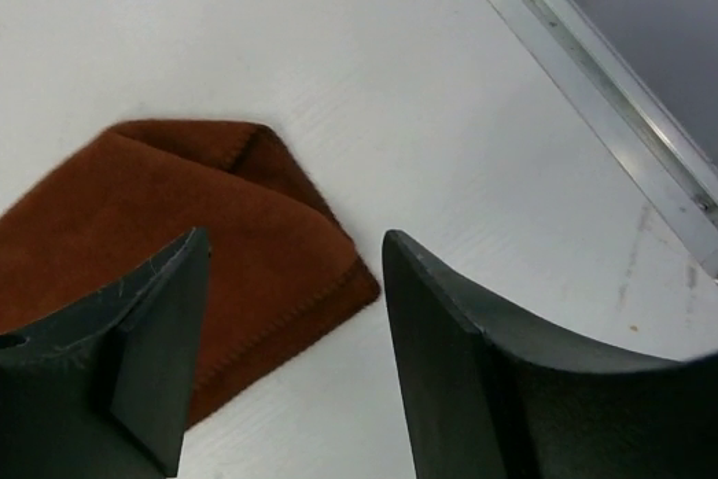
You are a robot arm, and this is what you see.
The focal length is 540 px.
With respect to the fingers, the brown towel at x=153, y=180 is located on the left.
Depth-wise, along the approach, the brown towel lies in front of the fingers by 94mm.
